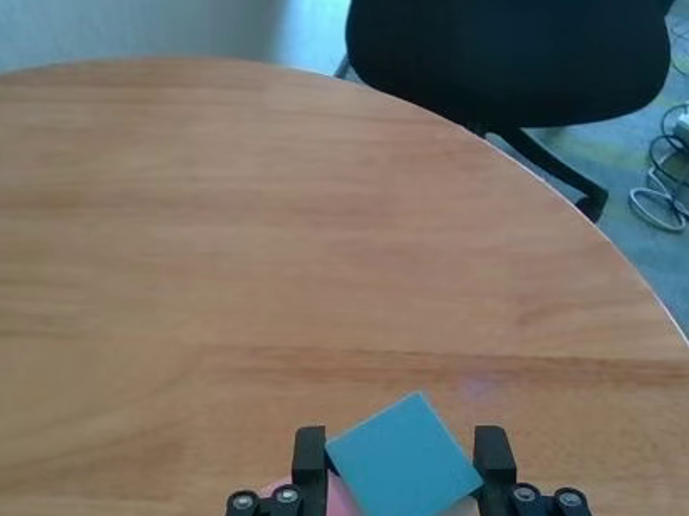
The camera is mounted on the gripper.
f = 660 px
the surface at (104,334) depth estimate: 32 cm
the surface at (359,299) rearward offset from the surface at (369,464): 16 cm
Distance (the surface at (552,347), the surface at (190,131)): 25 cm
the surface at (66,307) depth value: 33 cm
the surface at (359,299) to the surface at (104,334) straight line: 12 cm
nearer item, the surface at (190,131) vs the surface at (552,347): The surface at (552,347)
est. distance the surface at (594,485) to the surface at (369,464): 15 cm
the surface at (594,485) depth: 27 cm
